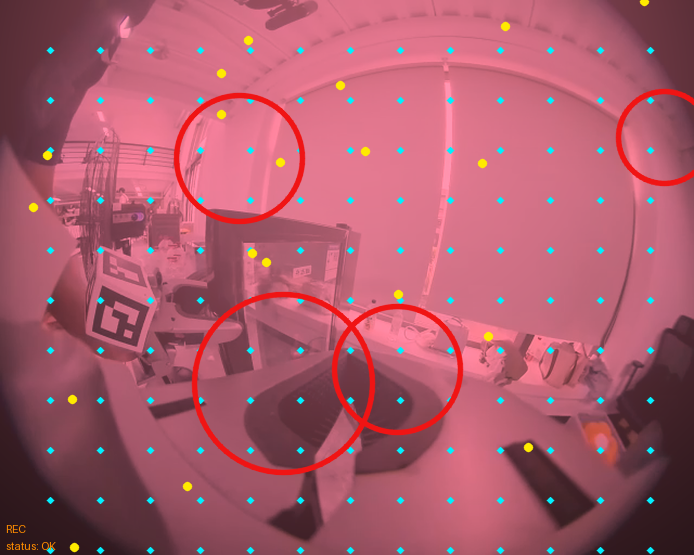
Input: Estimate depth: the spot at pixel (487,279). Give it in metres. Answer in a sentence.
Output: In camera coordinates, the spot at pixel (487,279) has a depth of 0.895 metres.
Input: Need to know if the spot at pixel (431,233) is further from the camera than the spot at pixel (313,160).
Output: no
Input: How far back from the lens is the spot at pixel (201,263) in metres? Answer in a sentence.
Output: Seen from the camera, the spot at pixel (201,263) lies at a depth of 1.240 metres.
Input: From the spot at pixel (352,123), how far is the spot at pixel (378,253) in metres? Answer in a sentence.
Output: The spot at pixel (378,253) lies at a distance from the spot at pixel (352,123) of about 1.166 metres.
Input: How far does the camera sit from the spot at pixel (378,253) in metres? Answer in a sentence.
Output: The estimated depth of the spot at pixel (378,253) from the camera is 1.222 metres.
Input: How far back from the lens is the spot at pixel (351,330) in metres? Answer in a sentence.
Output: Relative to the camera, the spot at pixel (351,330) sits at a depth of 1.153 metres.
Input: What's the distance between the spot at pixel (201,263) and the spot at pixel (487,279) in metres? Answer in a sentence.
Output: The distance separating the spot at pixel (201,263) and the spot at pixel (487,279) is roughly 2.340 metres.
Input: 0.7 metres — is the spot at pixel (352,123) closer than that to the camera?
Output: no
